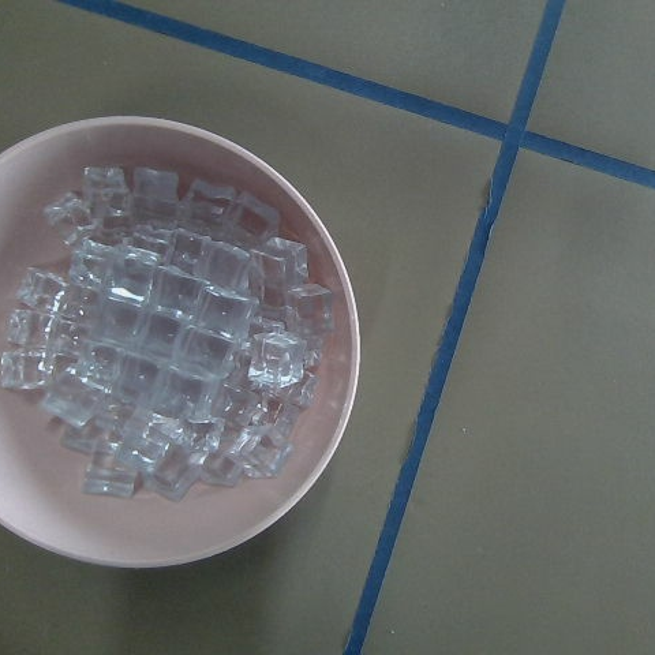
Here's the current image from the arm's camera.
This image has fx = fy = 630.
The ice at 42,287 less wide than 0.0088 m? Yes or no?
no
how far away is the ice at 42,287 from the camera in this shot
About 0.332 m from the camera.
